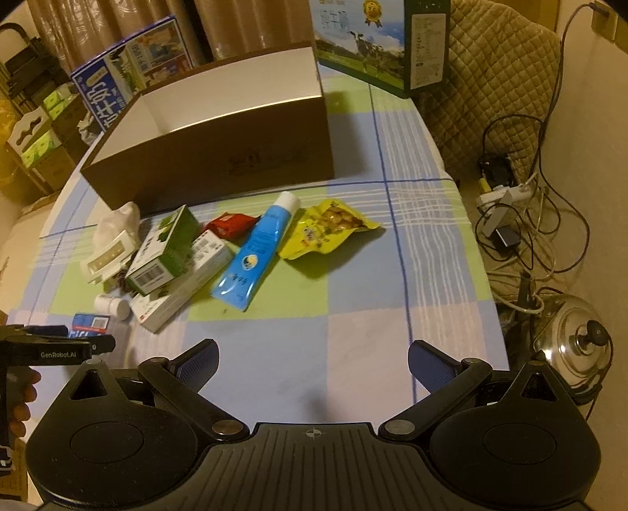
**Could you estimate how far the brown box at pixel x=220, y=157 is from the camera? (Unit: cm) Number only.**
31.7

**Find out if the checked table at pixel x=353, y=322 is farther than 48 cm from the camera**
No.

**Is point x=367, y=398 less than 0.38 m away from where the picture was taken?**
Yes.

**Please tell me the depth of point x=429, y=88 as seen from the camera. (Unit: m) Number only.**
0.453

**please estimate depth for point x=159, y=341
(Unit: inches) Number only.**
11.0

